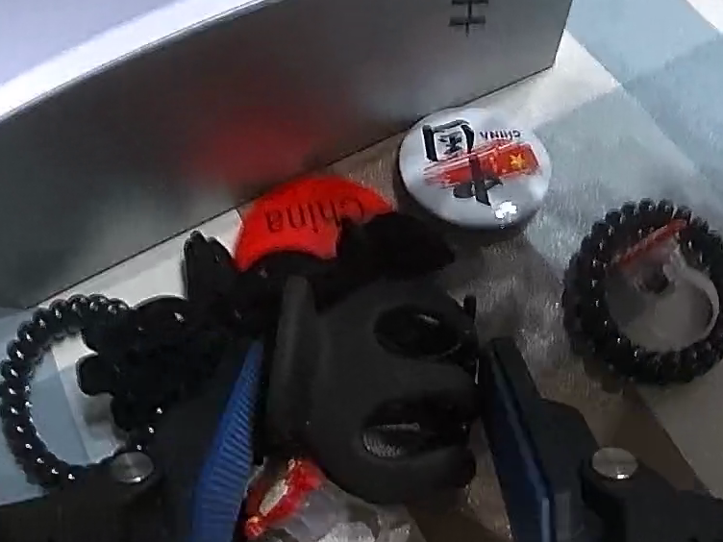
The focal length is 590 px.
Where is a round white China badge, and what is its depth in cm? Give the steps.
Position in the image: (473, 168)
Edge pixels: (402, 139), (542, 201)
Span in pixels = sqrt((542 - 402)^2 + (201 - 139)^2) = 153 px
Physical span ≈ 4.2 cm
Distance from the camera = focal length * physical span / span in pixels = 590 * 4.2 / 153 = 16.2 cm
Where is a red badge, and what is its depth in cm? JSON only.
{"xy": [305, 216], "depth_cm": 15.1}
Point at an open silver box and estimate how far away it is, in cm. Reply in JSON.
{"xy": [199, 53], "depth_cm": 11.1}
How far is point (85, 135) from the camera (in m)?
0.111
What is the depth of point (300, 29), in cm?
12.0
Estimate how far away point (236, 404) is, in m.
0.095
